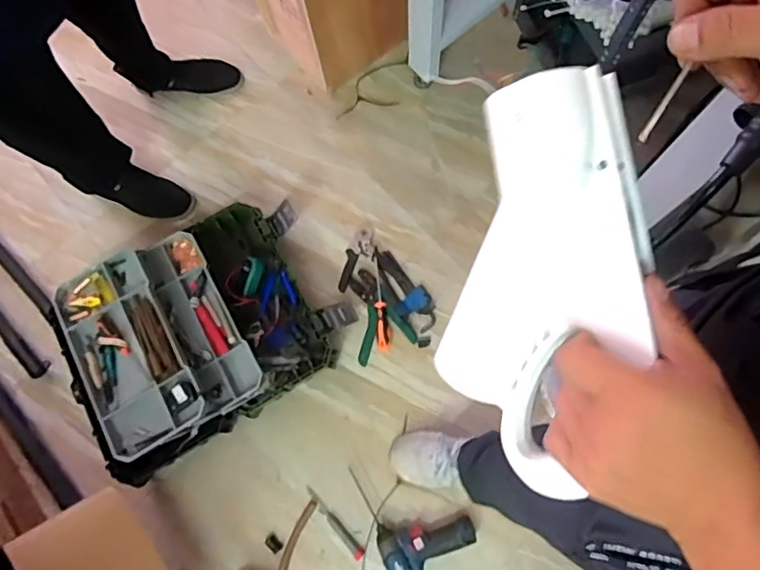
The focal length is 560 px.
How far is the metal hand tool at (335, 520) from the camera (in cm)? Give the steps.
Opposite edges: (310, 487), (362, 557)
True size across the view ≈ 18.1 cm
Apparent size = √((362 - 310)² + (557 - 487)²) = 87 px
Distance from the camera = focal length · true size / apparent size = 560 · 18.1 / 87 = 116.5 cm
